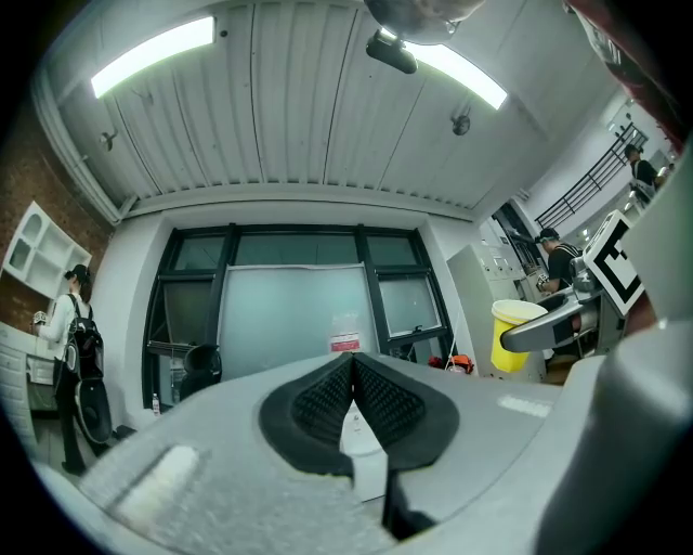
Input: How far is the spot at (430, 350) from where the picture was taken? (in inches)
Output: 80.6 in.
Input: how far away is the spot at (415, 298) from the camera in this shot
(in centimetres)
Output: 196.2 cm.
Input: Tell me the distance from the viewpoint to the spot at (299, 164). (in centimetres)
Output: 154.4 cm.
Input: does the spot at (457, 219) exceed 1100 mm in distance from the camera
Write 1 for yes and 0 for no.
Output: 1
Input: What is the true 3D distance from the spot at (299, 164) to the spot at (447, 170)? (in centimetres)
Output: 187.0 cm.
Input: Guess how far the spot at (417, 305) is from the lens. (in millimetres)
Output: 1931 mm.
